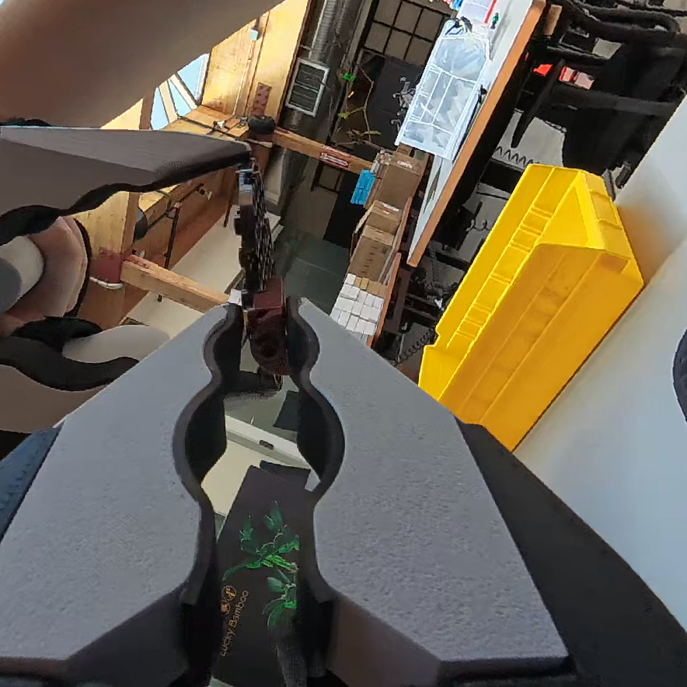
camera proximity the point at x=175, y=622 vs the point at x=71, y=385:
the point at x=175, y=622
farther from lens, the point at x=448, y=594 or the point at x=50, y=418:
the point at x=50, y=418
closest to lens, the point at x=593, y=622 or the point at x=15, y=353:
the point at x=593, y=622
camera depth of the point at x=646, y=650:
2.7 in
